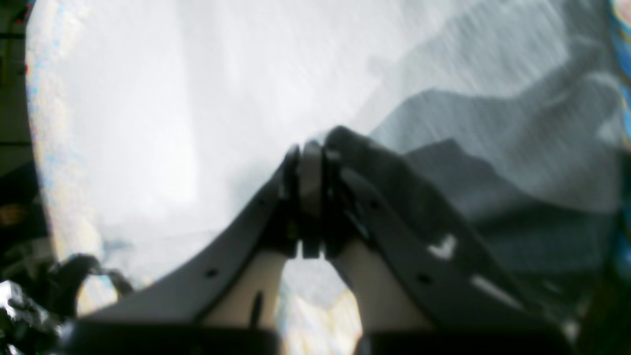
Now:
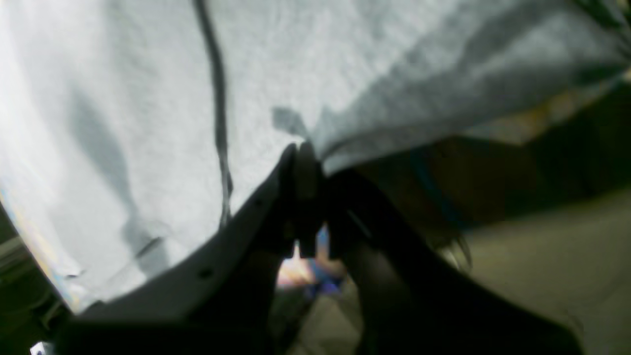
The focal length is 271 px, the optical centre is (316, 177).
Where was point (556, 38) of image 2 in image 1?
out of view
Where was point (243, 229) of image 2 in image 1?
on the gripper
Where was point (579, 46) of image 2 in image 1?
out of view
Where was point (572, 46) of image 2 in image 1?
out of view
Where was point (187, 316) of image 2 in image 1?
on the gripper
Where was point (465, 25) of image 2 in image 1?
out of view
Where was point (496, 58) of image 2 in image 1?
out of view
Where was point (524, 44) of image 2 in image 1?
out of view
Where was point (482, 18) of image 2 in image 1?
out of view
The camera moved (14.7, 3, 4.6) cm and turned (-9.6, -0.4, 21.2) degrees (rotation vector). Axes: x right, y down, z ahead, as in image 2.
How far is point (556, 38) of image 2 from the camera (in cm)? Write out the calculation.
In image 1: out of view, so can't triangulate
Estimated depth ≈ 7.3 cm
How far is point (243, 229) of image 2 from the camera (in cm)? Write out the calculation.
In image 1: it moves with the camera, so can't triangulate
Estimated depth ≈ 7.2 cm
